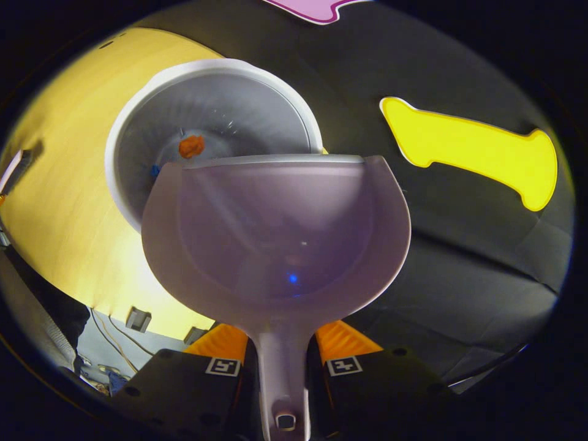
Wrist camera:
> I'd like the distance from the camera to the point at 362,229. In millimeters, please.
About 175 millimeters from the camera.
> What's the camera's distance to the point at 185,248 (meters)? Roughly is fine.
Around 0.15 meters.
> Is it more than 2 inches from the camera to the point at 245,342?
Yes.
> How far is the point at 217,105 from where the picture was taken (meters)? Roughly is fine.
It's roughly 0.20 meters from the lens.
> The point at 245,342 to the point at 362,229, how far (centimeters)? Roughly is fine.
That's roughly 14 centimeters.
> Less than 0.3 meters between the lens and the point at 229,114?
Yes.
